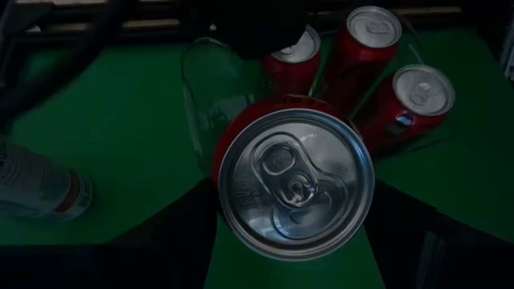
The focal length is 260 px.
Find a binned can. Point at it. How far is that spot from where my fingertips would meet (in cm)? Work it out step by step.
Where the fingertips would meet: pixel (282, 192), depth ≈ 11.0 cm
Binned can: pixel (293, 175), depth ≈ 8.9 cm
Ahead = object depth - fingertip depth = 8.9 - 11.0 = -2.1 cm
Right of the fingertips ≈ 0.2 cm
Down from the fingertips ≈ -0.9 cm
Straight-line distance = √(ahead² + right² + down²) = √((-2.1)² + 0.2² + (-0.9)²) = 2.3 cm
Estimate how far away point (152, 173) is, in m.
0.319
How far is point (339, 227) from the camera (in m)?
0.089
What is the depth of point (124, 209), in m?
0.302
